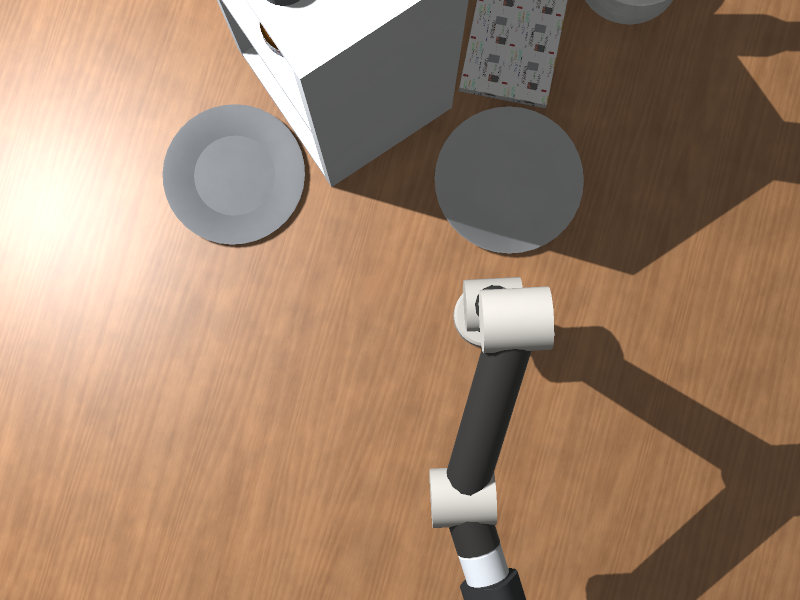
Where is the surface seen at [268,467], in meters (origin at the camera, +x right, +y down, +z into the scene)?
(-0.203, 0.259, 1.924)

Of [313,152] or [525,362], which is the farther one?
[313,152]

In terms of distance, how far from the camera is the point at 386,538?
6.275 ft

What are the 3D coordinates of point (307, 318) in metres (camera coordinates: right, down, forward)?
(-0.145, 0.029, 1.947)

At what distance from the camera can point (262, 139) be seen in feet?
6.46

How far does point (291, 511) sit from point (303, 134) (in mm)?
588

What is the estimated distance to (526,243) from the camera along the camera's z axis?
194.2cm

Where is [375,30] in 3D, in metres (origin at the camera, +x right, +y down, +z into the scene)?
(-0.027, -0.296, 1.367)

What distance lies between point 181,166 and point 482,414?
0.75m

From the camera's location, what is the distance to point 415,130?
1.97m

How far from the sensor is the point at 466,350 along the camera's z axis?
1942 millimetres

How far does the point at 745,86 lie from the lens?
1984 mm

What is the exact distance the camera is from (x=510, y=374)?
1437 mm

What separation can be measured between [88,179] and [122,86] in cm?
15.9

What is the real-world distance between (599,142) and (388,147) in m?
0.34

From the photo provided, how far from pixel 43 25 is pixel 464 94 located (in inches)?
26.91

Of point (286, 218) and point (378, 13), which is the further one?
point (286, 218)

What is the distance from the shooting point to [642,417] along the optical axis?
193.1cm

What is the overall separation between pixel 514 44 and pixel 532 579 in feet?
2.74

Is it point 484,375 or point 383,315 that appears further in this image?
point 383,315

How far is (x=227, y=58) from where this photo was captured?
199.0 cm
